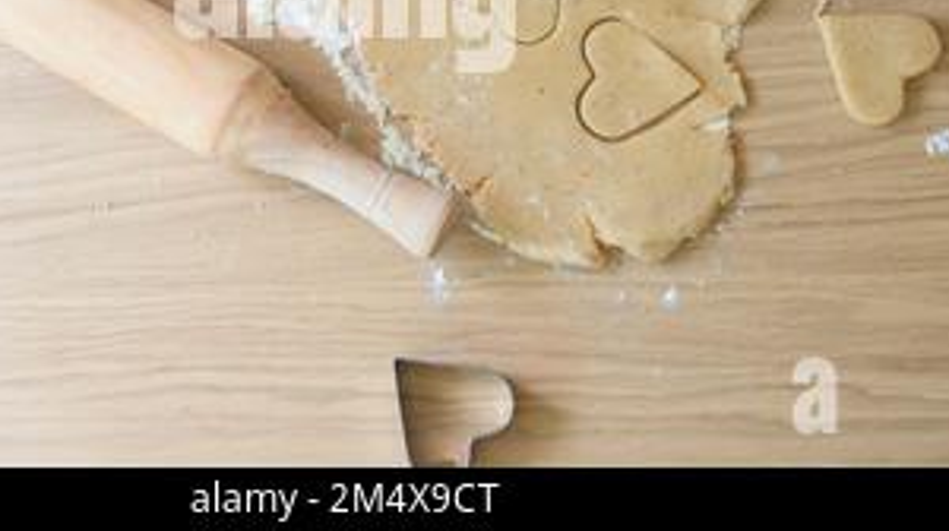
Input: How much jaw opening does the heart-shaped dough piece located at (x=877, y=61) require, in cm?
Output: 6
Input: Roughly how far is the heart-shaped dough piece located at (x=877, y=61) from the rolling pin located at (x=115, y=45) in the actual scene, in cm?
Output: 36
